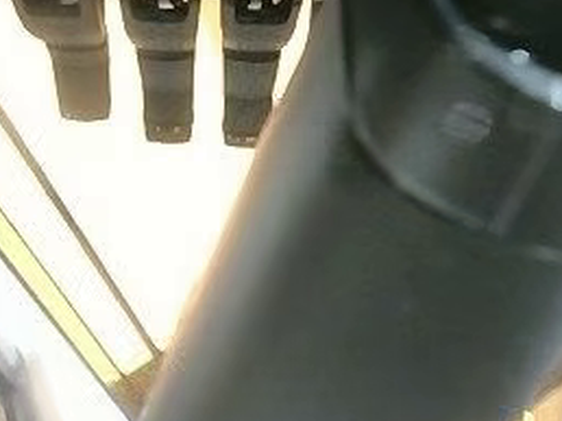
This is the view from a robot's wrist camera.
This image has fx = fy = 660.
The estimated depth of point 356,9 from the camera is 53mm.
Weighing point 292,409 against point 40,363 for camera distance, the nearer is point 292,409.
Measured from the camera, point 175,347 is 75mm away.
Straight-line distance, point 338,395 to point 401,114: 28mm.
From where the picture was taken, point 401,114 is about 51mm away.
